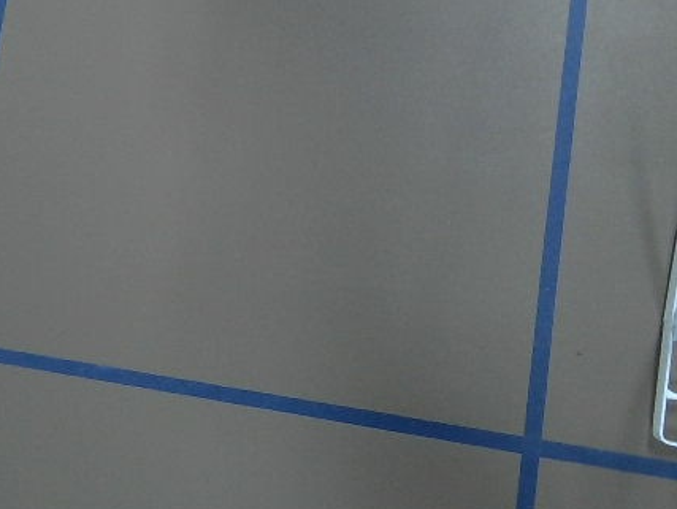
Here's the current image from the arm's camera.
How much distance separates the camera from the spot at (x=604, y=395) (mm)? Somewhere near 437 mm.
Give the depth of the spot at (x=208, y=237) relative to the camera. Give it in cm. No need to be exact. Approximately 47 cm.
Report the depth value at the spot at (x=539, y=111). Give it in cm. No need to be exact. Looks like 46 cm.
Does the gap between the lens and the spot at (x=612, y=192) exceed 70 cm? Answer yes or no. No
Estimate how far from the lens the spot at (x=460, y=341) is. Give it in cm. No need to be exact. Somewhere near 45 cm.
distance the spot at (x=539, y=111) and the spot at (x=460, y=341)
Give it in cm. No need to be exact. It's about 15 cm.
